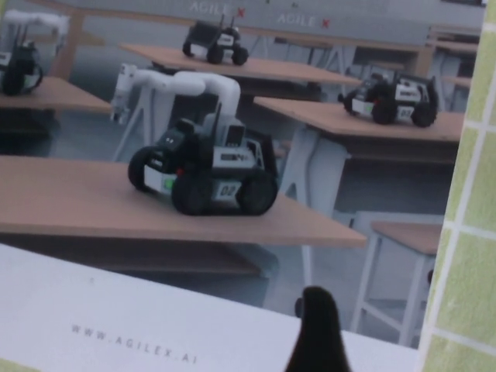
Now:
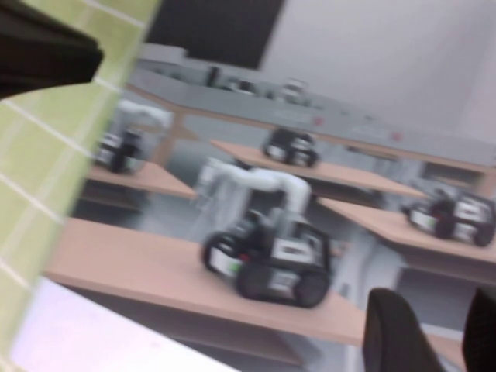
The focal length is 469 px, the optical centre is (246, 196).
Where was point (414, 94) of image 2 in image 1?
out of view
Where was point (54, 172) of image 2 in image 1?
out of view
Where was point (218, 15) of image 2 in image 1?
out of view
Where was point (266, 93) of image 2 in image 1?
out of view
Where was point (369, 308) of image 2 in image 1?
on the gripper
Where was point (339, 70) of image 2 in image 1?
out of view
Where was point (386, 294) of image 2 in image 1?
on the gripper
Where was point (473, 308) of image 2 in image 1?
on the gripper
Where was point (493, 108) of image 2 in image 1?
out of view
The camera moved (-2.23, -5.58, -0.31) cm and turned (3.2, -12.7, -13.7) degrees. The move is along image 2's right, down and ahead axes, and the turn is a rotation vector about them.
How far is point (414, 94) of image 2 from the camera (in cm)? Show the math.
Match in image 1: out of view, so can't triangulate
Depth ≈ 21.6 cm
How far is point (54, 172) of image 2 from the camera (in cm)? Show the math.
Match in image 1: out of view, so can't triangulate
Depth ≈ 28.0 cm
